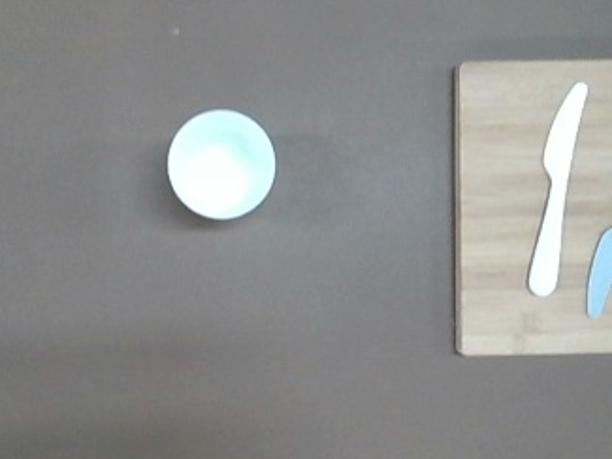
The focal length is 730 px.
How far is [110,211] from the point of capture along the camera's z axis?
1.958 ft

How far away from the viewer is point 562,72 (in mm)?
609

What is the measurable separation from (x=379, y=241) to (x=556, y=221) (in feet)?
0.470

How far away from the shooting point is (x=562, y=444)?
615mm

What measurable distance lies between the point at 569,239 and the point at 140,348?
36.4 centimetres

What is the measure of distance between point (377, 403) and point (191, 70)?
1.037ft

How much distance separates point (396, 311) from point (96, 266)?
0.251m

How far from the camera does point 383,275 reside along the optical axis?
0.610 m

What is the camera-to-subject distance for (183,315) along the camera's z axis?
23.55 inches

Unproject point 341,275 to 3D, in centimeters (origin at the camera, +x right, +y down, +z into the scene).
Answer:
(2.9, 3.9, 60.8)

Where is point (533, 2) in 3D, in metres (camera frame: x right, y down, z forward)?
(0.186, -0.185, 0.625)

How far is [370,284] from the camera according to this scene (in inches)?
23.97

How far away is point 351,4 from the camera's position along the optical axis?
0.615 metres

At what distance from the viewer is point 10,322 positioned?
0.588 metres

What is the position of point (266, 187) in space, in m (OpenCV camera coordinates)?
(-0.029, -0.030, 0.531)

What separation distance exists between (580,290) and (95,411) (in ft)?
1.357

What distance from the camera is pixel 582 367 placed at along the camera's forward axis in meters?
0.618

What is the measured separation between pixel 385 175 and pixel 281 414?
0.217m
